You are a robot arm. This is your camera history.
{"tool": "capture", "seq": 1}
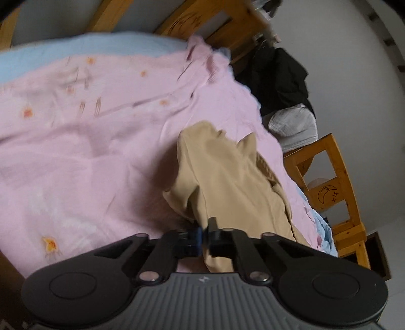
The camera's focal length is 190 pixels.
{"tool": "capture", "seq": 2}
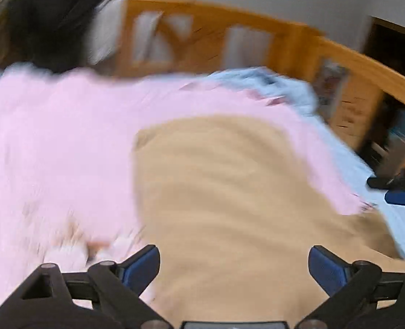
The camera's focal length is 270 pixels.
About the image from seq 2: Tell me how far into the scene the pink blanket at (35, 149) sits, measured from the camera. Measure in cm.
38.7 cm.
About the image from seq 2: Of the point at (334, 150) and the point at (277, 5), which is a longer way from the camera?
Farther: the point at (277, 5)
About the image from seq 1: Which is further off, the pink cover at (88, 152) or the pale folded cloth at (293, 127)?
Looks like the pale folded cloth.
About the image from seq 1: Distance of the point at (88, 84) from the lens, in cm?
Its depth is about 15.5 cm.
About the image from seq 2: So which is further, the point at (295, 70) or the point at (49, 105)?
Looks like the point at (295, 70).
